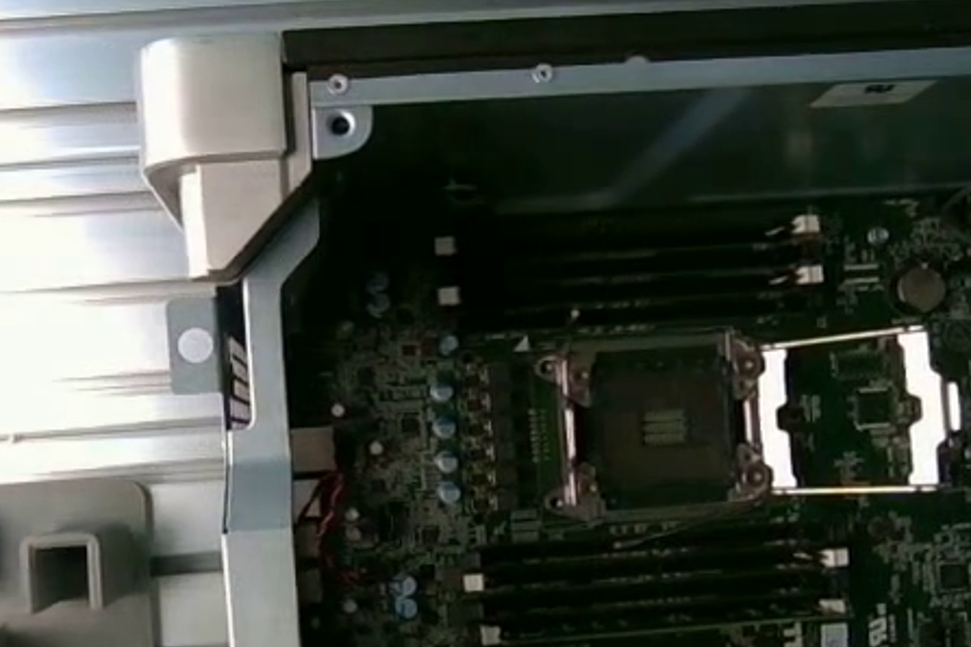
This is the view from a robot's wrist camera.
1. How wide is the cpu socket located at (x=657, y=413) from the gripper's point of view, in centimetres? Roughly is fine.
Looks like 8 centimetres.
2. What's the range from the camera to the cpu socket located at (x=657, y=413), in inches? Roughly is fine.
It's about 14 inches away.
